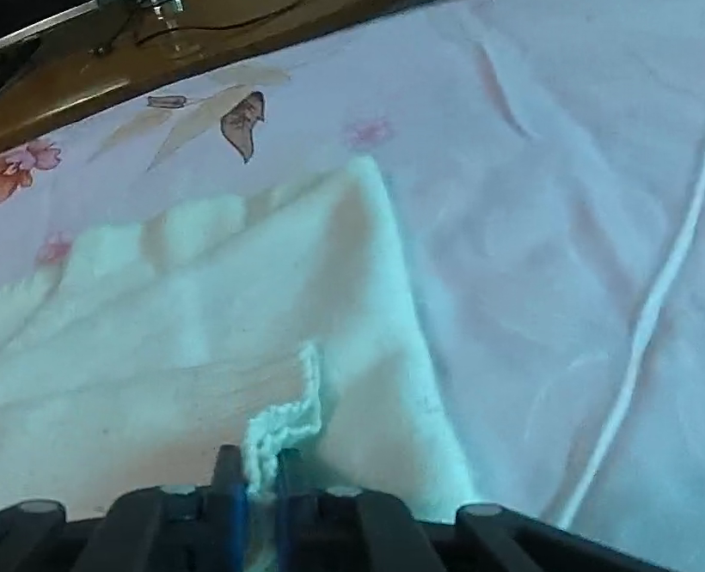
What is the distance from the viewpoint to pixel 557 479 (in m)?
0.156

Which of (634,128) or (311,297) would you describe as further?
(634,128)

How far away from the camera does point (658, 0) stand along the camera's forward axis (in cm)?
36.1

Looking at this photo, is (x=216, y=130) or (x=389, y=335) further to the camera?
(x=216, y=130)

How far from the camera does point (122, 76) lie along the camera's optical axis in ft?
2.143

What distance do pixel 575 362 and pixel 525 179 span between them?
0.094 metres

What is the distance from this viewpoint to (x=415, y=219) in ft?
0.796

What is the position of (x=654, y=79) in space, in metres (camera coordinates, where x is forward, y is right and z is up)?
(0.291, 0.157, 0.105)

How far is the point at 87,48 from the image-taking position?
745 millimetres

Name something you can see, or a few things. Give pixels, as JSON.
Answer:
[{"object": "garment", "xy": [290, 428]}, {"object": "white cord", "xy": [656, 311]}]

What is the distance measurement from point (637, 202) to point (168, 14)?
736 millimetres

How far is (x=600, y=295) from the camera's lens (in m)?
0.200

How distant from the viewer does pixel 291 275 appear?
22.1 centimetres

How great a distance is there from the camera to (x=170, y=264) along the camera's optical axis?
24.3 cm

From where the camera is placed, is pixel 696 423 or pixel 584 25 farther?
pixel 584 25

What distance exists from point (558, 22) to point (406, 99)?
0.125 metres

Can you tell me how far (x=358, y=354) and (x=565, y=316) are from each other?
0.068 m

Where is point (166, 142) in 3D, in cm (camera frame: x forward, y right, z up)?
(32.6, -9.8, 7.8)
